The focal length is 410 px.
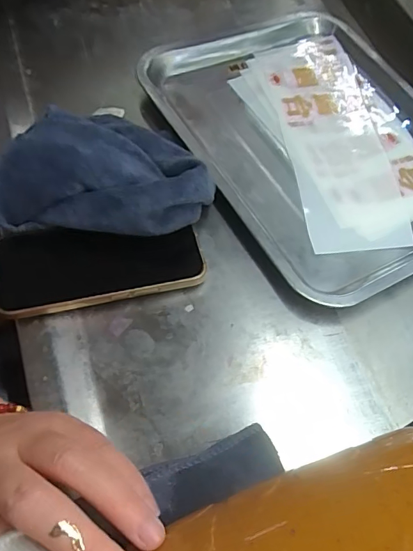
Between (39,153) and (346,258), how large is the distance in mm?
255

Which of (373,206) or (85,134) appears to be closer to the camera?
(85,134)

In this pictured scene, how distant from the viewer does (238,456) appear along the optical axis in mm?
228

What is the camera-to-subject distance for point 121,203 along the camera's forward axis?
344mm

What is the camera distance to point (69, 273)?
400mm

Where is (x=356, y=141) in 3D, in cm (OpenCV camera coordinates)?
(16.3, -13.7, 45.5)

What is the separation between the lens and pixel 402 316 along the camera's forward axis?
33.5cm

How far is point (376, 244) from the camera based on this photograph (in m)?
0.38

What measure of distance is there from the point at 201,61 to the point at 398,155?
9.45 inches

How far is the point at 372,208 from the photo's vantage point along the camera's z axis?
15.87 inches

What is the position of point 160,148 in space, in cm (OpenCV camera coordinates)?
(-3.4, -10.4, 40.1)

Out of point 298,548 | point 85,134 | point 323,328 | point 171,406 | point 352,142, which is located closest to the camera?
point 298,548

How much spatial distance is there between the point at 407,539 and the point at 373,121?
45.0cm

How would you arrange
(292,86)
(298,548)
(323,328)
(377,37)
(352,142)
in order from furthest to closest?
(377,37), (292,86), (352,142), (323,328), (298,548)

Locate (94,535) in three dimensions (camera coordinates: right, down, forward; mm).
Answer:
(-44, 103, 153)

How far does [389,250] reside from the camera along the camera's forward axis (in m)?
0.37

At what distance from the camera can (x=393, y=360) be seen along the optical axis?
31.2cm

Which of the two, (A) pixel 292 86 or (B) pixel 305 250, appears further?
(A) pixel 292 86

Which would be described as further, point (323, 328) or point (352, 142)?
point (352, 142)

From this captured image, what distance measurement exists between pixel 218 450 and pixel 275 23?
518 millimetres

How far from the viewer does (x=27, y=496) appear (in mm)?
153

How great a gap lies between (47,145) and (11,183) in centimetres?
3.9

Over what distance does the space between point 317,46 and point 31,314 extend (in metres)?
0.46
